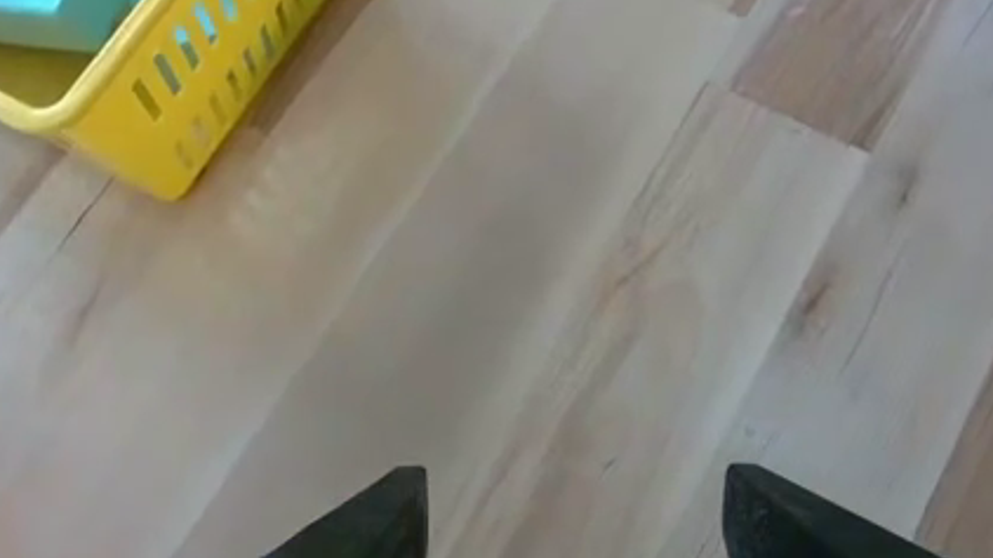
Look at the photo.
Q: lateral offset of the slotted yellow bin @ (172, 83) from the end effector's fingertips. Estimate: 8.3 cm to the left.
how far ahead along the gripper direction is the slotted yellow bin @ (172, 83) Looks like 7.4 cm.
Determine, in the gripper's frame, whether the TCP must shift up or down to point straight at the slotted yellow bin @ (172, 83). The gripper should go up.
